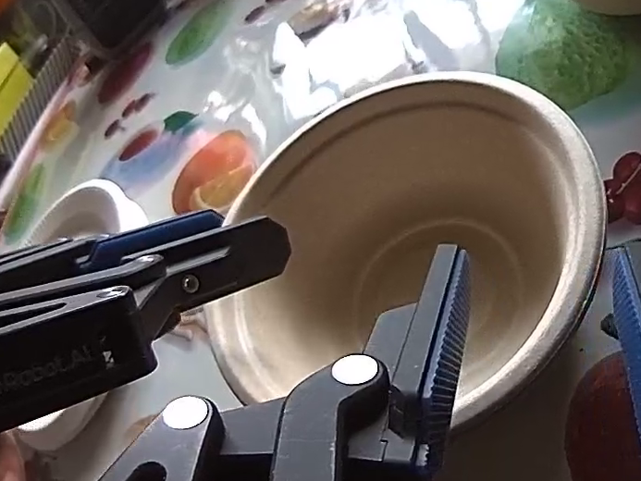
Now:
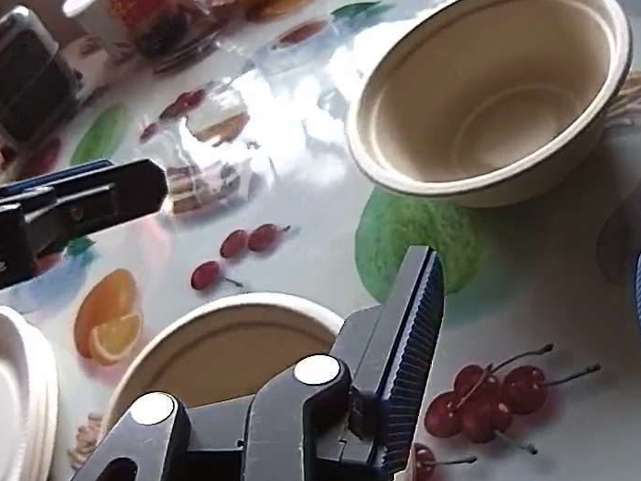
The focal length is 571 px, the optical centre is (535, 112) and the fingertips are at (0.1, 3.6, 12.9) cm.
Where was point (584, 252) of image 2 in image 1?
out of view
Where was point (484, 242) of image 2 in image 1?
[630, 51]
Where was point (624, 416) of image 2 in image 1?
out of view
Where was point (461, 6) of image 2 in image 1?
out of view
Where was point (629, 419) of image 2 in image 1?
out of view
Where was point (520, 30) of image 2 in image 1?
out of view
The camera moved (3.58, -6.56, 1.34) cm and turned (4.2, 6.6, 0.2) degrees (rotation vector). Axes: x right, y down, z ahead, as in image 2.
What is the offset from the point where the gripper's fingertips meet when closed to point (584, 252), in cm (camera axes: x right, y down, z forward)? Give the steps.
Match in image 1: out of view, so can't triangulate
Estimated depth ≈ 22.3 cm
Right of the camera ≈ 2.0 cm
Down from the camera ≈ 5.6 cm
From the fingertips = (right, down, depth) − fingertips = (2.0, 5.6, 22.3) − (0.1, 3.6, 12.9) = (1.9, 2.0, 9.4) cm
Between the fingers? no
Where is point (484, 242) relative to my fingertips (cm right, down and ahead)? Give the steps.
Match in image 1: (630, 51)
Lens distortion: small
With the camera's turn undone = (630, 51) rotated by (-4.2, -6.6, -0.2) degrees = (563, 93)
Shift in y = 93 − 242 = -149 px
Pixels from centre = 93 − 112 = -19 px
Depth = (focal length × move down − pixels from centre × move ahead) ÷ shift = (571 × (-6.56) − (-19) × 1.34) ÷ (-149) = (-3745.76 − (-25.46)) ÷ (-149) = -3720.3 ÷ (-149) = 25.0 cm
Right of the camera = (x − centre x) × depth ÷ focal length = (484 − 535) × 25.0 ÷ 571 = -2.2 cm
Down from the camera = (y − centre y) × depth ÷ focal length = (242 − 112) × 25.0 ÷ 571 = 5.7 cm
From the fingertips = (right, down, depth) − fingertips = (-2.2, 5.7, 25.0) − (0.1, 3.6, 12.9) = (-2.3, 2.1, 12.1) cm
Between the fingers? no
